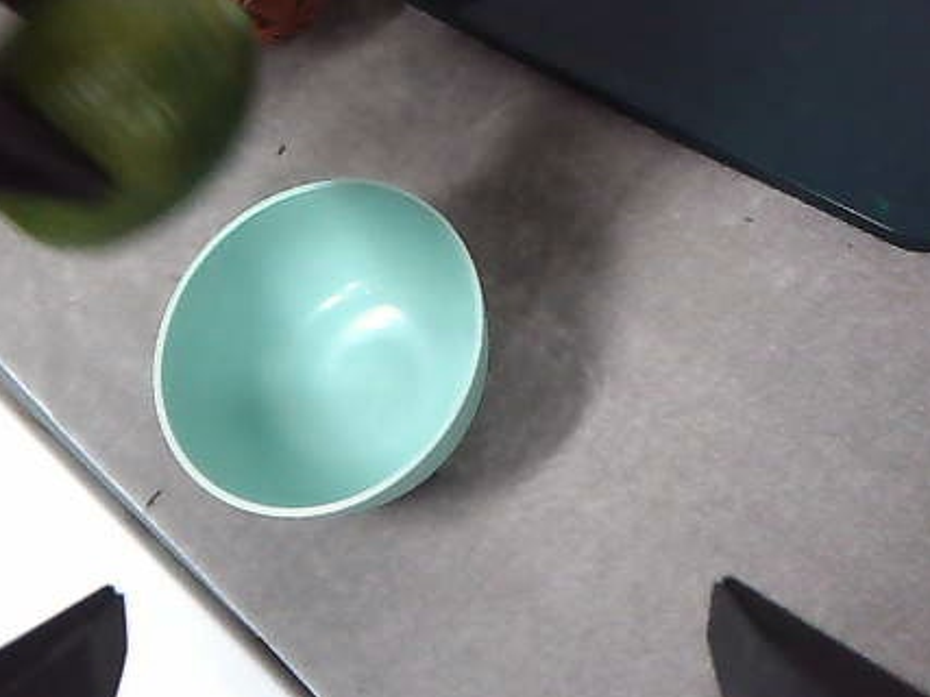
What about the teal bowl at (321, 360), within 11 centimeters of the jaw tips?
nope
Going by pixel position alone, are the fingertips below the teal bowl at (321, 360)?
yep
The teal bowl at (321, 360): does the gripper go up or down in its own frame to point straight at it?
down
